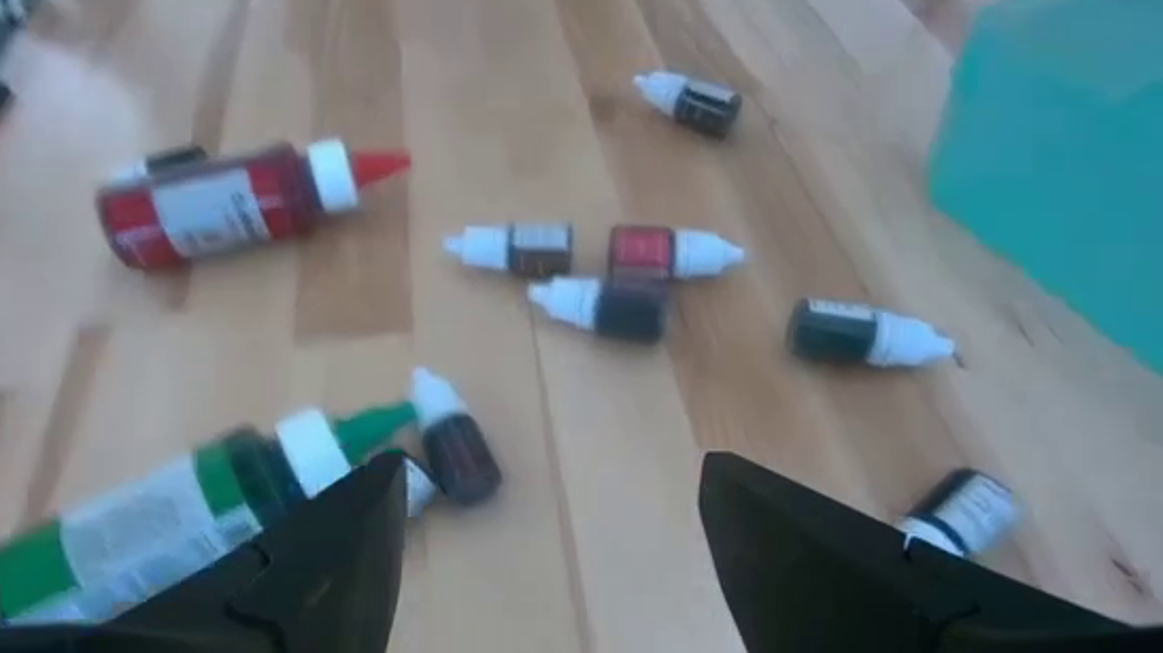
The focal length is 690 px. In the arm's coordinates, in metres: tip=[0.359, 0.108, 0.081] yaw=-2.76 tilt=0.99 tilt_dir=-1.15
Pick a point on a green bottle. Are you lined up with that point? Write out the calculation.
Green bottle: at (88, 564)
Going straight down, the gripper lands at: (552, 640)
Gap right in the picture: about -0.120 m
Gap up in the picture: about 0.013 m
Picture right, in the arm's axes = (cos(yaw), sin(yaw)) = (cos(-2.76), sin(-2.76)) = (-0.928, -0.372)
Picture up, in the arm's axes = (-sin(yaw), cos(yaw)) = (0.372, -0.928)
Move = gap right * picture right + gap up * picture up = -0.120 * (-0.928, -0.372) + 0.013 * (0.372, -0.928) = (0.116, 0.033) m
Goal = tip + move = (0.359, 0.108) + (0.116, 0.033) = (0.475, 0.141) m
Distance to move = sqrt(0.116^2 + 0.033^2) = 0.121 m
Lined up (within 0.02 m)? 0.121 >= 0.02, so no
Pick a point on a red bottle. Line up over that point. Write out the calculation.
Red bottle: at (196, 207)
Going straight down, the gripper lands at: (552, 640)
Gap right in the picture: about -0.128 m
Gap up in the picture: about 0.154 m
Picture right, in the arm's axes = (cos(yaw), sin(yaw)) = (cos(-2.76), sin(-2.76)) = (-0.928, -0.372)
Picture up, in the arm's axes = (-sin(yaw), cos(yaw)) = (0.372, -0.928)
Move = gap right * picture right + gap up * picture up = -0.128 * (-0.928, -0.372) + 0.154 * (0.372, -0.928) = (0.176, -0.095) m
Goal = tip + move = (0.359, 0.108) + (0.176, -0.095) = (0.535, 0.013) m
Distance to move = sqrt(0.176^2 + (-0.095)^2) = 0.200 m
Already lined up (within 0.02 m)? 0.200 >= 0.02, so no
